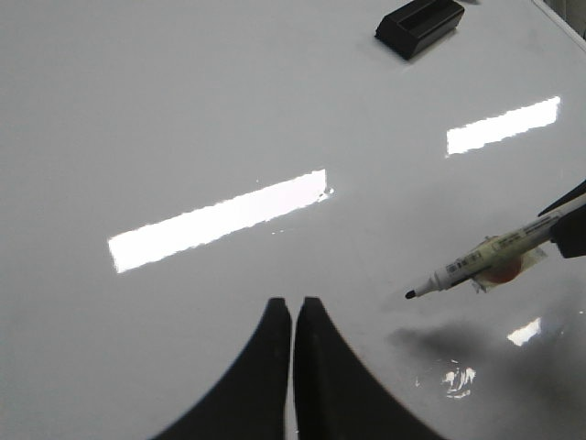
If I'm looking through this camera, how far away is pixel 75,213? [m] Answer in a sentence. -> Relative to the camera, pixel 75,213 sits at a depth of 0.311 meters.
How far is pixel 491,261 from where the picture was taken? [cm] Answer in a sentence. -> The range from the camera to pixel 491,261 is 28.5 centimeters.
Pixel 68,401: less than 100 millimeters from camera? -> No.
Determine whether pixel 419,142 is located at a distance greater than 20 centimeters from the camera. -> Yes.
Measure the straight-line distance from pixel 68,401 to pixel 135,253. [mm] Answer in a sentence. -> Measured in 3D, the distance from pixel 68,401 to pixel 135,253 is 94 millimeters.
